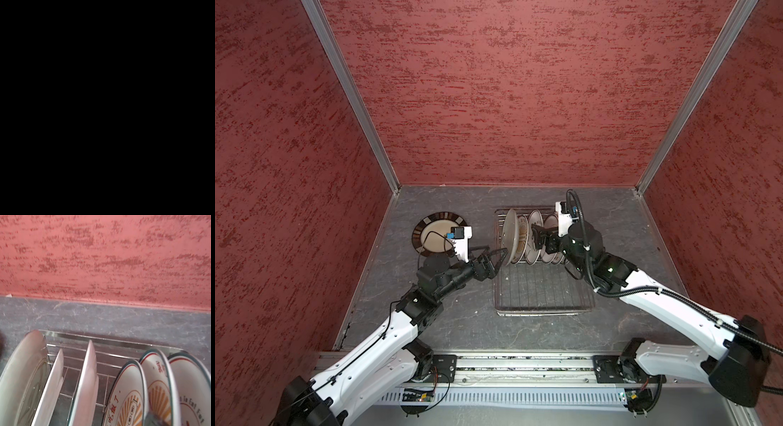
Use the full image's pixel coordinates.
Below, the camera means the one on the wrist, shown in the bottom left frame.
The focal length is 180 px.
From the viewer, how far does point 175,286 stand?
0.56 meters

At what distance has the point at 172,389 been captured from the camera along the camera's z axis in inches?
7.27

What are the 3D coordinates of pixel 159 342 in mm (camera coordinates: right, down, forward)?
(121, 51, 496)

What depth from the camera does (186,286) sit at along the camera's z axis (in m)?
0.55

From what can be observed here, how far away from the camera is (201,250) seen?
1.599 feet

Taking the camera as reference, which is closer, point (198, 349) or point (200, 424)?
point (200, 424)

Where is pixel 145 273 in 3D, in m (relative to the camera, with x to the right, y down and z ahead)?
(0.096, -0.120, 0.541)

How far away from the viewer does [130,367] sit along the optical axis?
0.29 metres

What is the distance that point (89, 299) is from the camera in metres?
0.63

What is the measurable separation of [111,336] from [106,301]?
0.15 m

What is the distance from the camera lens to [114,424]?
310 mm

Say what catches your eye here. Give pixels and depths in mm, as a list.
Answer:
- printed plates (126,417): 271 mm

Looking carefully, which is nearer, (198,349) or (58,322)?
(198,349)

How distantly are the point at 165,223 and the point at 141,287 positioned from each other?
0.16 m

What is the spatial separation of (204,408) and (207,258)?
39.1cm

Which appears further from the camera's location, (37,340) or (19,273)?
(19,273)

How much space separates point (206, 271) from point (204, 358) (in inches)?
7.66

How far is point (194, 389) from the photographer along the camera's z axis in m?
0.22
